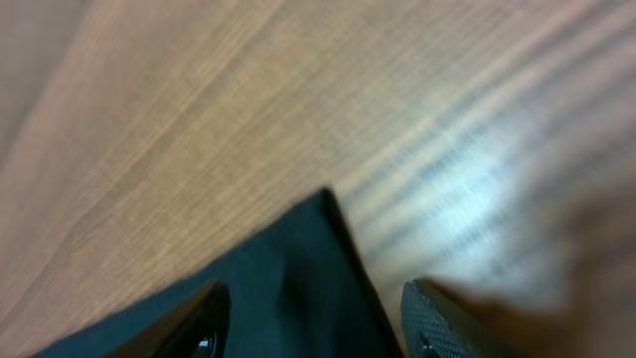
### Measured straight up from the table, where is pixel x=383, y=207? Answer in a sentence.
Measured up from the table, pixel x=383, y=207 is at 0.0 cm.

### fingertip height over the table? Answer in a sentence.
To bring its tips level with the table, the hand must descend 2.1 cm.

